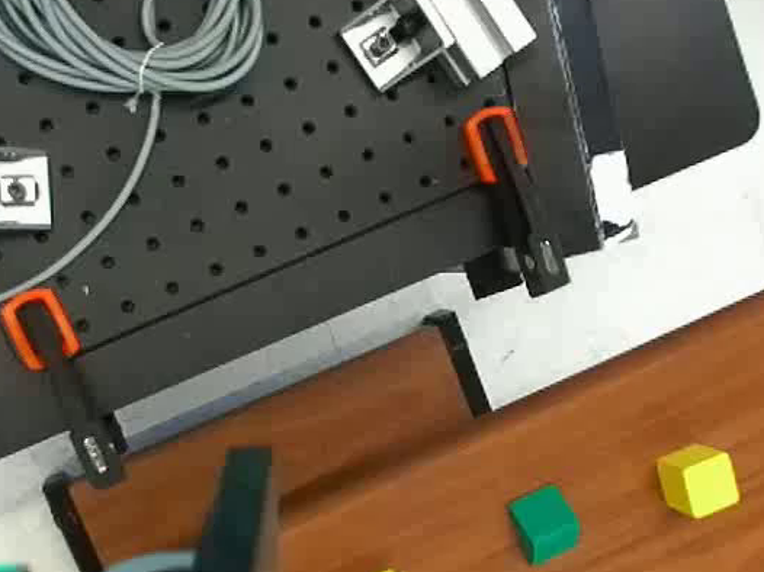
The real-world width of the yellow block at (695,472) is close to 3.9 centimetres.
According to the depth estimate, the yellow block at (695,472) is 57.7 centimetres from the camera.
